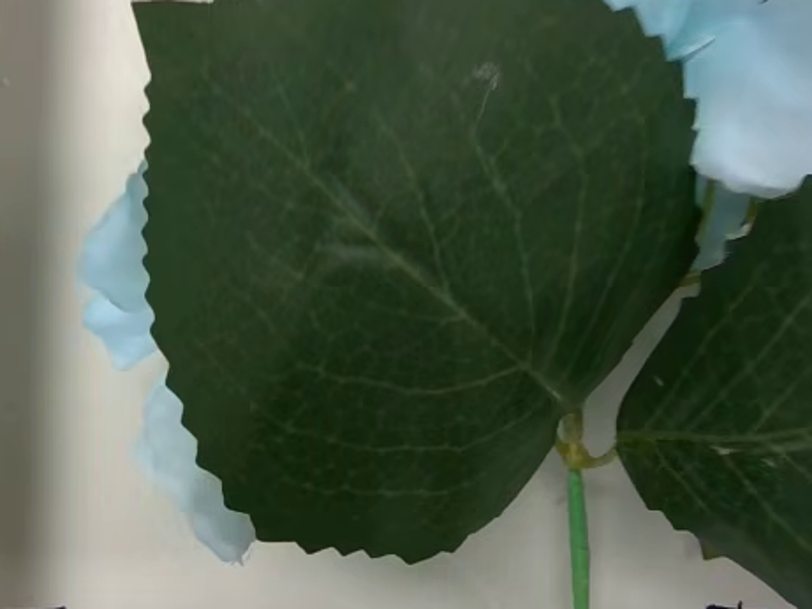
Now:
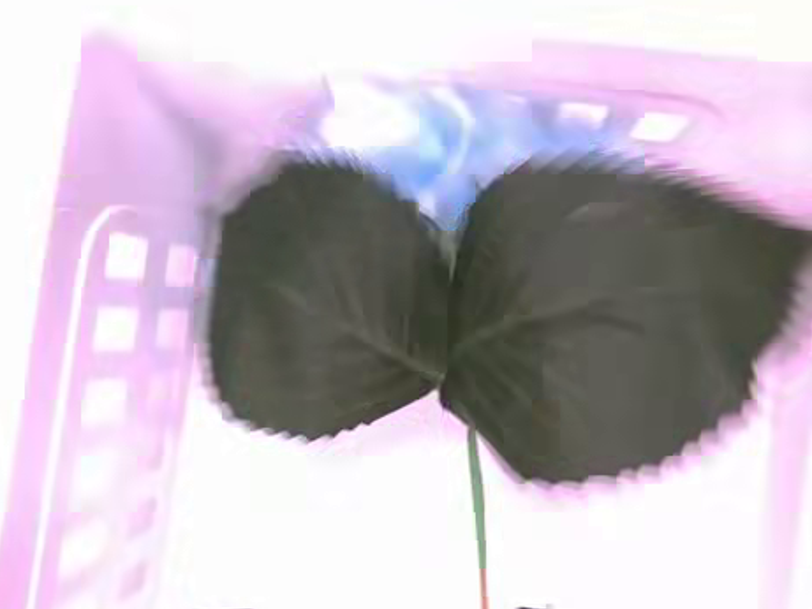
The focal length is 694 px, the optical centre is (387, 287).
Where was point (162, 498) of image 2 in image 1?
out of view
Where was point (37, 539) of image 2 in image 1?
out of view
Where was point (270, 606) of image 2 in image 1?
out of view
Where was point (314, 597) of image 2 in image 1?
out of view
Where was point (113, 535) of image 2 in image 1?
out of view
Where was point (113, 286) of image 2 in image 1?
out of view
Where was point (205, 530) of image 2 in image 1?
out of view
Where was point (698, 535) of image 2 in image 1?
out of view
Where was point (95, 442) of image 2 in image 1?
out of view
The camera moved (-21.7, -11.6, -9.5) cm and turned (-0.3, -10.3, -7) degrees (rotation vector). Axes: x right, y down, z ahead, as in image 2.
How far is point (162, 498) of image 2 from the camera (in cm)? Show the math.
In image 1: out of view, so can't triangulate
Depth ≈ 28.7 cm
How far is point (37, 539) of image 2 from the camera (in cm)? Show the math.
In image 1: out of view, so can't triangulate
Depth ≈ 21.2 cm
